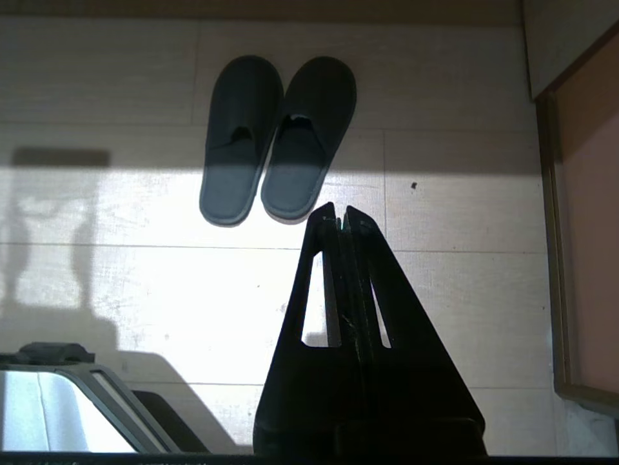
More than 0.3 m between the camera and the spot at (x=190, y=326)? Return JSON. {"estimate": true}
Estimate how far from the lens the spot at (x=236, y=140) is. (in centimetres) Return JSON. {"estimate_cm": 64.2}
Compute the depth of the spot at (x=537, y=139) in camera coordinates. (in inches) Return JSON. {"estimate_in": 26.4}
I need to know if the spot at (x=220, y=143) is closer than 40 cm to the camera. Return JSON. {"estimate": false}
